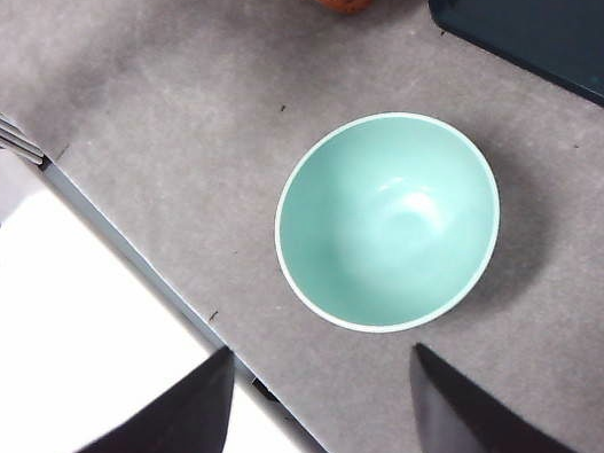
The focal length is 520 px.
Q: Do you think the spot at (193, 22) or the round pale-green ceramic bowl near (390, 220) is closer to the camera?
A: round pale-green ceramic bowl near (390, 220)
Q: quick check: the spot at (40, 254) or the spot at (134, 421) closer to cam?
A: spot at (134, 421)
Q: please estimate depth for the spot at (180, 338)
Report lengths in centimeters. Number only.
A: 36
Q: From the camera's point of view, is the spot at (297, 435) more than 20 cm away?
A: Yes
Q: In this picture, how far from the camera is the spot at (447, 34) (centimeters)? Number only.
A: 35
Q: Give me the depth of the spot at (126, 242). Report lengths in centimeters. Number only.
A: 41
